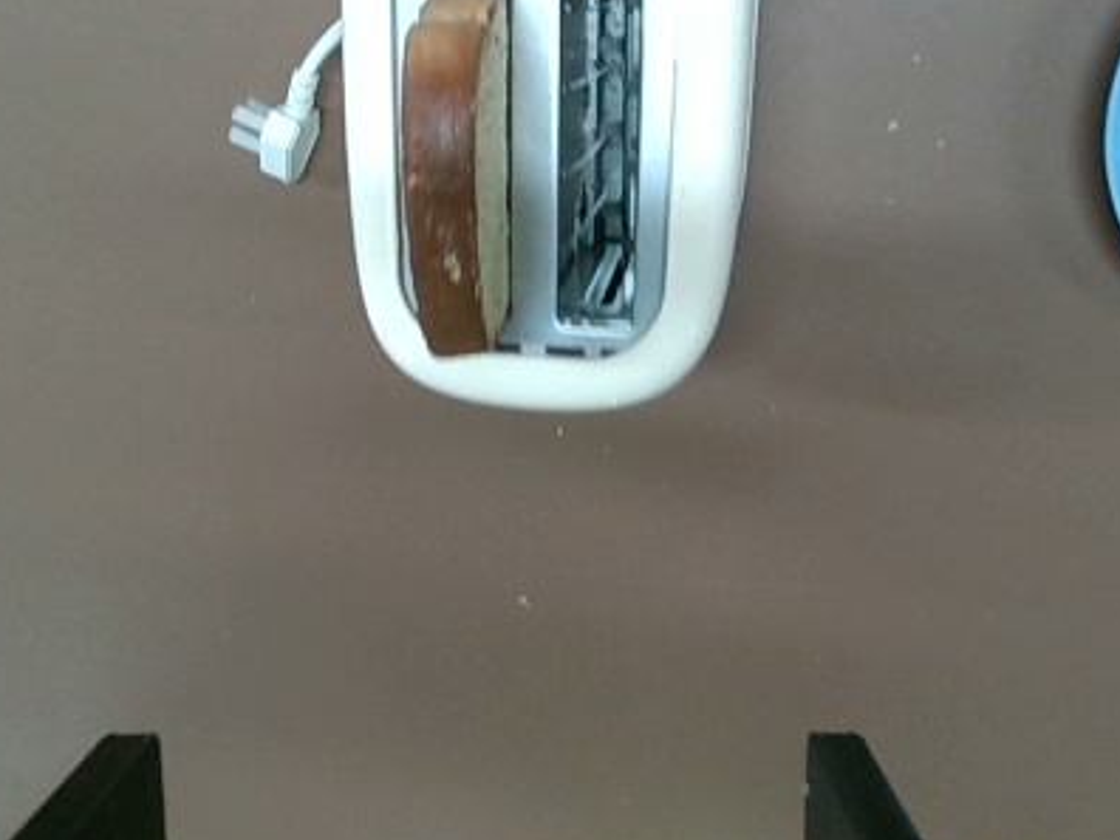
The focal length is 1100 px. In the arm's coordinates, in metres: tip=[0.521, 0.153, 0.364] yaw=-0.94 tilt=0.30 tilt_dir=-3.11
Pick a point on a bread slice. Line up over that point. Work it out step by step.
Bread slice: at (456, 49)
Where the gripper would land: (634, 320)
Gap right in the picture ≈ -0.039 m
Gap up in the picture ≈ 0.093 m
Picture right, in the arm's axes = (cos(yaw), sin(yaw)) = (cos(-0.94), sin(-0.94)) = (0.590, -0.808)
Picture up, in the arm's axes = (-sin(yaw), cos(yaw)) = (0.808, 0.590)
Move = gap right × picture right + gap up × picture up = -0.039 × (0.590, -0.808) + 0.093 × (0.808, 0.590) = (0.052, 0.086) m
Goal = tip + move = (0.521, 0.153) + (0.052, 0.086) = (0.573, 0.239) m
Length of the move = √(0.052² + 0.086²) = 0.100 m
Lined up already (within 0.02 m)? 0.100 ≥ 0.02, so no
